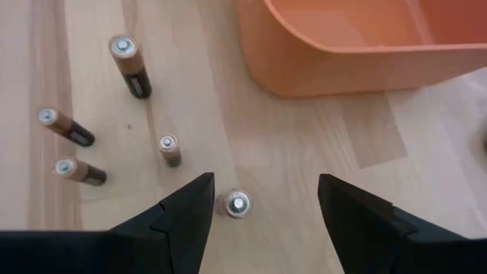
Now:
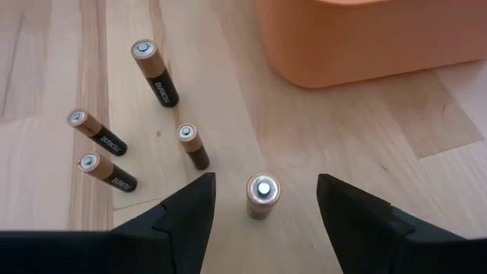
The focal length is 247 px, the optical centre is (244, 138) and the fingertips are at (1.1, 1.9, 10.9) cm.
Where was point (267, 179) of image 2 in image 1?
[241, 194]
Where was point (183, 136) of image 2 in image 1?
[164, 146]
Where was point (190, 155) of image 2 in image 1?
[166, 158]
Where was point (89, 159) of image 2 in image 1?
[65, 165]
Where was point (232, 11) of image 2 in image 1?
out of view
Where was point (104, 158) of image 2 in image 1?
[80, 162]
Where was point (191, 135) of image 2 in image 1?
[172, 145]
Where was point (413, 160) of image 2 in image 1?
[356, 170]
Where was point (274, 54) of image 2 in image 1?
[254, 63]
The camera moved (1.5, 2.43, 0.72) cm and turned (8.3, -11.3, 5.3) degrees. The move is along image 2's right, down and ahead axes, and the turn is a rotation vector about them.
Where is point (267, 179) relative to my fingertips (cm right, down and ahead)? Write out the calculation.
In image 1: (241, 194)
Lens distortion: small
With the camera's turn undone = (241, 194) rotated by (-8.3, 11.3, -5.3) degrees = (299, 232)
Shift in y = 232 − 179 = 53 px
Pixels from centre = 232 − 138 = 94 px
Depth = (focal length × move down − pixels from centre × move ahead) ÷ shift = (247 × 2.43 − 94 × 0.72) ÷ 53 = (600.21 − 67.68) ÷ 53 = 532.53 ÷ 53 = 10.0 cm
Right of the camera = (x − centre x) × depth ÷ focal length = (267 − 244) × 10.0 ÷ 247 = 0.9 cm
Down from the camera = (y − centre y) × depth ÷ focal length = (179 − 138) × 10.0 ÷ 247 = 1.7 cm
From the fingertips = (right, down, depth) − fingertips = (0.9, 1.7, 10.0) − (1.1, 1.9, 10.9) = (-0.2, -0.2, -0.9) cm
If I closed now, would that point be between the fingertips? yes
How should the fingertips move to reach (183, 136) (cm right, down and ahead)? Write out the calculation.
In image 1: (164, 146)
Lens distortion: small
With the camera's turn undone = (164, 146) rotated by (-8.3, 11.3, -5.3) degrees = (217, 186)
Shift in y = 186 − 136 = 50 px
Pixels from centre = 186 − 138 = 48 px
Depth = (focal length × move down − pixels from centre × move ahead) ÷ shift = (247 × 2.43 − 48 × 0.72) ÷ 50 = (600.21 − 34.56) ÷ 50 = 565.65 ÷ 50 = 11.3 cm
Right of the camera = (x − centre x) × depth ÷ focal length = (183 − 244) × 11.3 ÷ 247 = -2.8 cm
Down from the camera = (y − centre y) × depth ÷ focal length = (136 − 138) × 11.3 ÷ 247 = -0.1 cm
From the fingertips = (right, down, depth) − fingertips = (-2.8, -0.1, 11.3) − (1.1, 1.9, 10.9) = (-3.9, -2.0, 0.4) cm
If I closed now, would that point be between the fingertips? maybe
